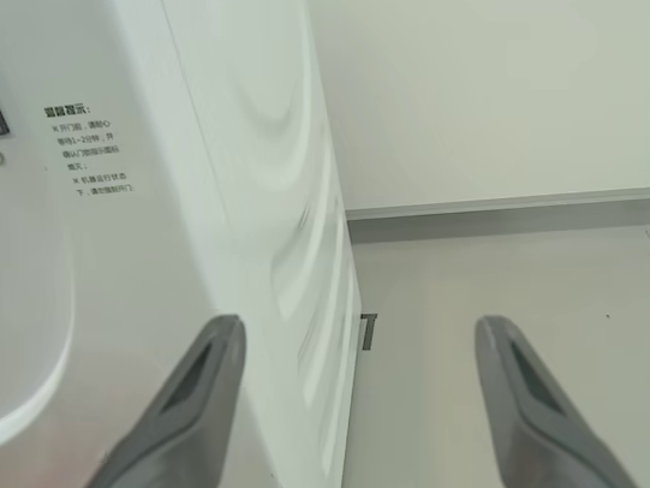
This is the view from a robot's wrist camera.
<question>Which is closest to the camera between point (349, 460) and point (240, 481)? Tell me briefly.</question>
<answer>Point (240, 481) is nearer the lens.</answer>
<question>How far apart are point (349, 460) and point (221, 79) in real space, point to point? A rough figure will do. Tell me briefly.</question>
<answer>Roughly 0.42 m.</answer>
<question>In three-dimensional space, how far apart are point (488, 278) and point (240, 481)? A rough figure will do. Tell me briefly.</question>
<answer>About 0.54 m apart.</answer>
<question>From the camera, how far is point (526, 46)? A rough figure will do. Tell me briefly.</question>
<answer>Around 0.74 m.</answer>
